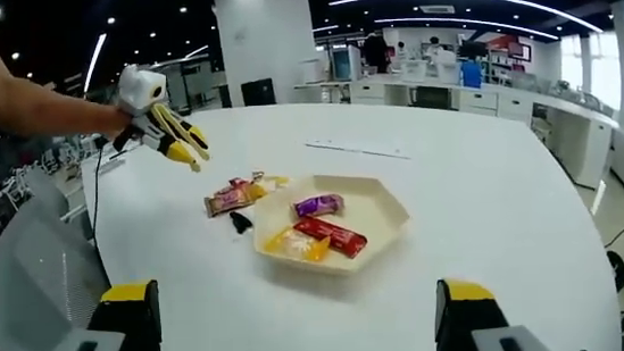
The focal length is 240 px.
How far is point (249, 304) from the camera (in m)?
0.23
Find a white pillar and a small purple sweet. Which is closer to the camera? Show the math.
White pillar: pixel (263, 10), depth ~ 255.1 cm
Small purple sweet: pixel (323, 203), depth ~ 34.9 cm
Comparison: 34.9 < 255.1
Closer to the camera: small purple sweet
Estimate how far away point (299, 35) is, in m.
3.08
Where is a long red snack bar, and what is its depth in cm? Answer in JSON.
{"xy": [346, 242], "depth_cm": 27.7}
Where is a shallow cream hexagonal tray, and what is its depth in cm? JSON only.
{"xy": [374, 214], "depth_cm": 33.8}
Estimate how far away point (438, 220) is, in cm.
30.1
